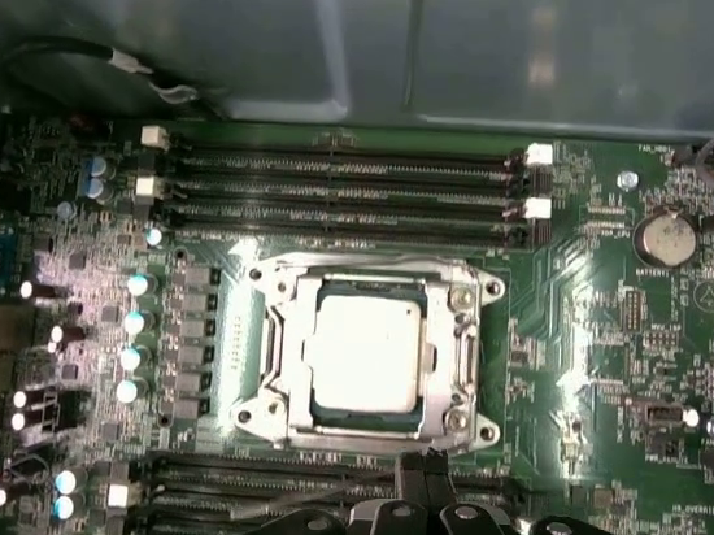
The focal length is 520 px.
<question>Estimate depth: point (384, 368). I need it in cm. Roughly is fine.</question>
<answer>19 cm</answer>
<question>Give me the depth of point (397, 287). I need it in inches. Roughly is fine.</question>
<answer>8 in</answer>
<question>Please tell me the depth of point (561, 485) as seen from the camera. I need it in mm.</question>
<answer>194 mm</answer>
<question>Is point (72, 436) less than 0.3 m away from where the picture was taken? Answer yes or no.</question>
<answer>yes</answer>
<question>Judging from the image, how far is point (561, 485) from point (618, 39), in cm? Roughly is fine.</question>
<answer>16 cm</answer>
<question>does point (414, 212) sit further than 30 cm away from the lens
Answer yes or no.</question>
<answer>no</answer>
